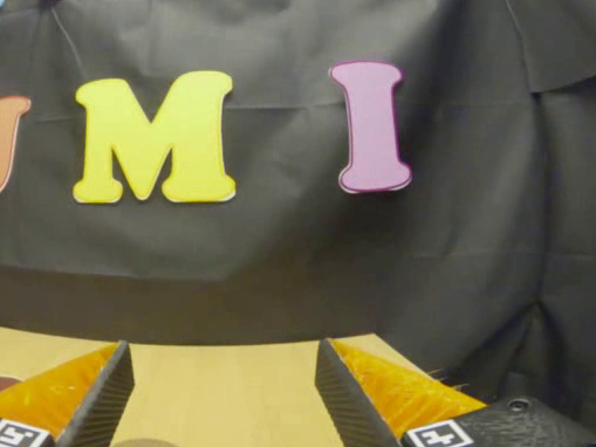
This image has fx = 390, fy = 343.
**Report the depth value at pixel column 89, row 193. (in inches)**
28.2 in.

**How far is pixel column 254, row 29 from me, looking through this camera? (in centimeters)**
75.0 cm.

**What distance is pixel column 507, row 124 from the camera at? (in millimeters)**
742 mm.

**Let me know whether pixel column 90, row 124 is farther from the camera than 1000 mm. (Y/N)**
N.

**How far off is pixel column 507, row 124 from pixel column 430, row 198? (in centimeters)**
28.6 cm.

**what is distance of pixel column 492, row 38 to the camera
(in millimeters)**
731 mm.

